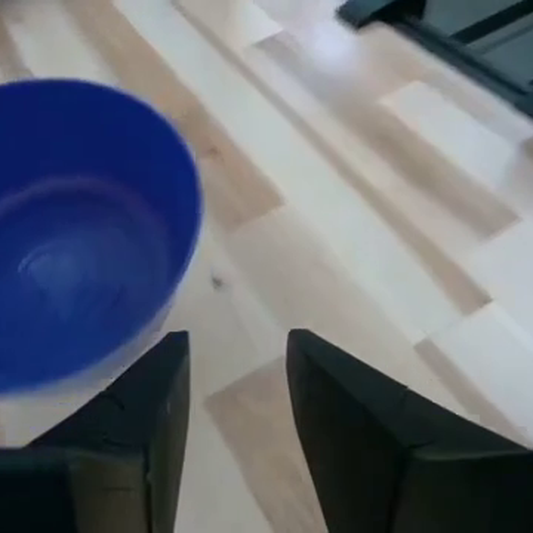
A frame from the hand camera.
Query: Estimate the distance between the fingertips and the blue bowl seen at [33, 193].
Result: About 126 millimeters
